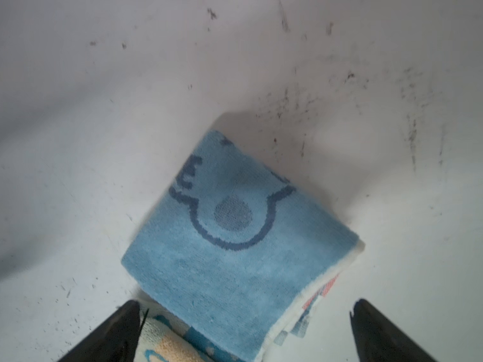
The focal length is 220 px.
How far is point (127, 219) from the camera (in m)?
0.197
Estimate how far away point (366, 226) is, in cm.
16.7
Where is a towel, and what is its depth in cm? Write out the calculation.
Position in the image: (238, 247)
Edge pixels: (164, 195), (303, 304)
Apparent span = √((303 - 164)² + (304 - 195)²) = 177 px
Physical span ≈ 12.8 cm
Distance from the camera = focal length × physical span / apparent span = 220 × 12.8 / 177 = 15.9 cm
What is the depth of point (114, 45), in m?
0.178
